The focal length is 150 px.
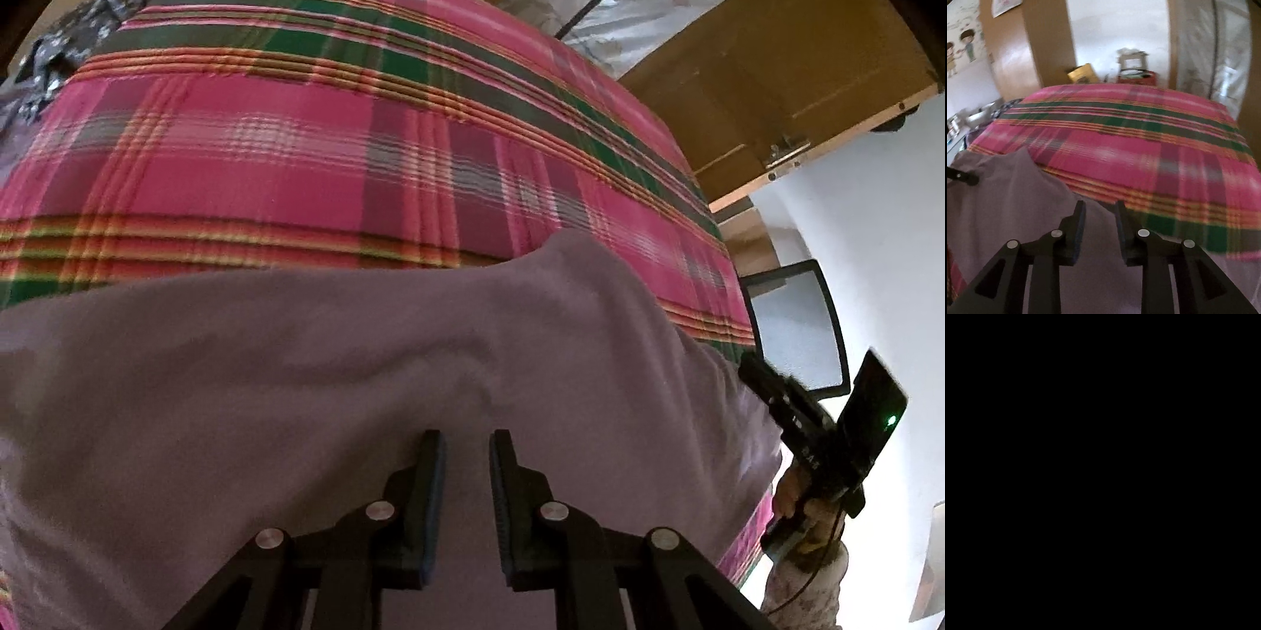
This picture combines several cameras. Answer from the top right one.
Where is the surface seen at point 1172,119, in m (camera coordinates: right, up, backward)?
(0.154, 0.086, -0.303)

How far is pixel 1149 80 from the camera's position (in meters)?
1.023

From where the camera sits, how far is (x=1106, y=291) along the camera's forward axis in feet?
0.309

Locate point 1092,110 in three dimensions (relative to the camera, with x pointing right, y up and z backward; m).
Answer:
(-0.027, 0.115, -0.356)

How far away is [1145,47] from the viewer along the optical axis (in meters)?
0.998

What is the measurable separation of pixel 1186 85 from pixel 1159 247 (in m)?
1.685

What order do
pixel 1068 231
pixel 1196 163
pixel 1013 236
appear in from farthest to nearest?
1. pixel 1196 163
2. pixel 1013 236
3. pixel 1068 231

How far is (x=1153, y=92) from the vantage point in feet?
1.398

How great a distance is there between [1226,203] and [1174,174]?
0.300 feet

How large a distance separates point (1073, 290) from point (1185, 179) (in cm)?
19.3

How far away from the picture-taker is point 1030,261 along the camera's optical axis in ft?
0.190

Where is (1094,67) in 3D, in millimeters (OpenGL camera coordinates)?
(-98, 937, -1353)

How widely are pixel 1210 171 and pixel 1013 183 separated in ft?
0.978

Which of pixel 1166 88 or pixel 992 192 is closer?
pixel 992 192

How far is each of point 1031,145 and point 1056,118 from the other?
4.08 inches

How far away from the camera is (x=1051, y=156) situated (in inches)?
9.85

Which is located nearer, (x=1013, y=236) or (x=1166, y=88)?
(x=1013, y=236)

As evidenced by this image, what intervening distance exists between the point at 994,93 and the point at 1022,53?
0.799 meters

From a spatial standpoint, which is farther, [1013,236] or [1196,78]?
[1196,78]

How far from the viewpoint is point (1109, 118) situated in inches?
12.58

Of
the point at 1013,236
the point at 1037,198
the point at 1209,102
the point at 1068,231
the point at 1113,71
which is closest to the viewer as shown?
the point at 1068,231

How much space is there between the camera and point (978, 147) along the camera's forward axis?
32.6cm

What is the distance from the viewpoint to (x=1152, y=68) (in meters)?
1.110
